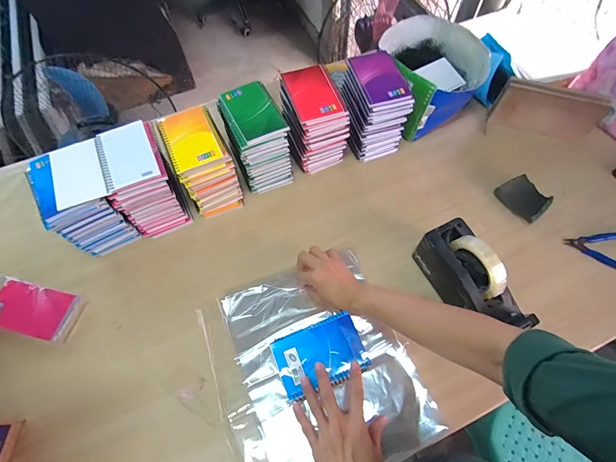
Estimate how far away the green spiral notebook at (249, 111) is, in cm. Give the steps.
Edges: (239, 86), (264, 141)
Physical size ≈ 11.3 cm
Size in pixels = √((264 − 239)² + (141 − 86)²) = 60 px
Focal length ≈ 330 px
Distance = focal length × physical size / size in pixels = 330 × 11.3 / 60 = 62.2 cm
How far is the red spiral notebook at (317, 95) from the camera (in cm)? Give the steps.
Edges: (303, 68), (326, 120)
Physical size ≈ 10.9 cm
Size in pixels = √((326 − 303)² + (120 − 68)²) = 57 px
Distance = focal length × physical size / size in pixels = 330 × 10.9 / 57 = 63.1 cm
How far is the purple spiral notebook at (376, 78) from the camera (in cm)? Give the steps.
Edges: (366, 53), (391, 104)
Physical size ≈ 11.0 cm
Size in pixels = √((391 − 366)² + (104 − 53)²) = 57 px
Distance = focal length × physical size / size in pixels = 330 × 11.0 / 57 = 63.7 cm
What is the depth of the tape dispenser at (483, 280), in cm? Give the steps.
Edges: (450, 220), (524, 329)
Physical size ≈ 22.1 cm
Size in pixels = √((524 − 450)² + (329 − 220)²) = 132 px
Distance = focal length × physical size / size in pixels = 330 × 22.1 / 132 = 55.3 cm
